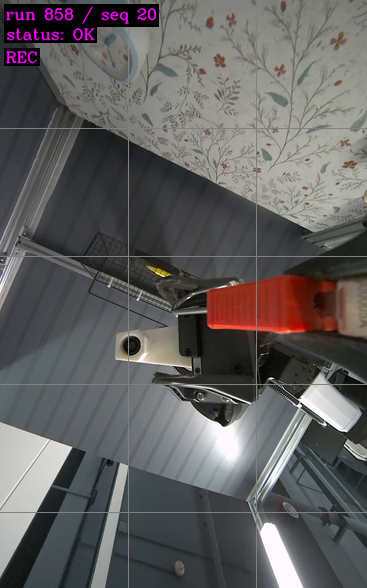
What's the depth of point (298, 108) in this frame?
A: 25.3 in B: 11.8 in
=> B
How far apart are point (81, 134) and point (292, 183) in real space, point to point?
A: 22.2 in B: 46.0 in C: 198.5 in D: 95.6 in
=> A
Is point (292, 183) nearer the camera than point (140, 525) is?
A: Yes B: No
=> A
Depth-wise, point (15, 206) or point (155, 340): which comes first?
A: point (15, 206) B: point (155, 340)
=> B
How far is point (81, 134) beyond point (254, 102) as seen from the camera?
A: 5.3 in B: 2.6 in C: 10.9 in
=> C
